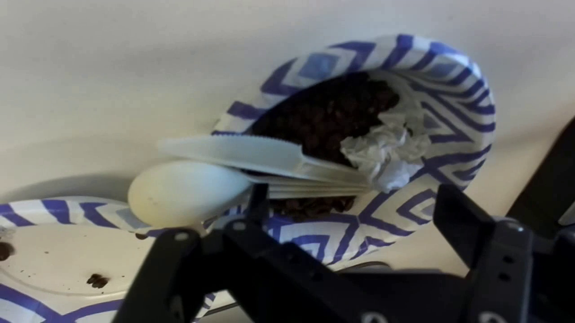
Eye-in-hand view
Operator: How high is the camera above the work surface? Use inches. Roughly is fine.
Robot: 5 inches.
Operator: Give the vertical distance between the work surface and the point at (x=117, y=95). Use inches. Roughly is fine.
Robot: 0 inches.
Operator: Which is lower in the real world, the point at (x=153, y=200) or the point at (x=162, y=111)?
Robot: The point at (x=162, y=111).
